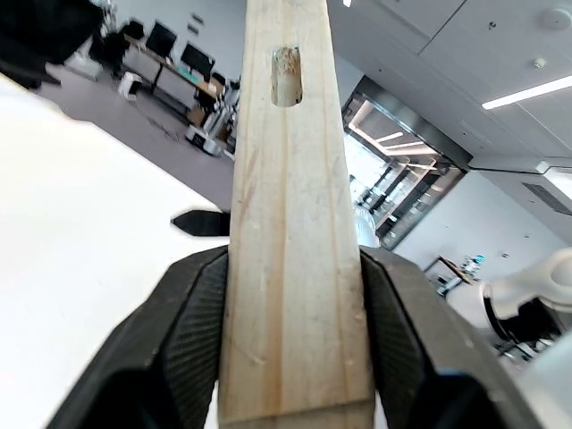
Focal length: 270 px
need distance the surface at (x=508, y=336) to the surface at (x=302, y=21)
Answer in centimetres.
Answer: 31.5
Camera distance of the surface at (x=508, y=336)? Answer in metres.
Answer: 0.261
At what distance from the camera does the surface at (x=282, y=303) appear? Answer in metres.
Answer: 0.078
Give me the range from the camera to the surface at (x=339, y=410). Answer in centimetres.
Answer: 6.8
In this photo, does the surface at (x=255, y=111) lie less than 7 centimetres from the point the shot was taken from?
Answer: No
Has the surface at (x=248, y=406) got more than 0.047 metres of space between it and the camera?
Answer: Yes
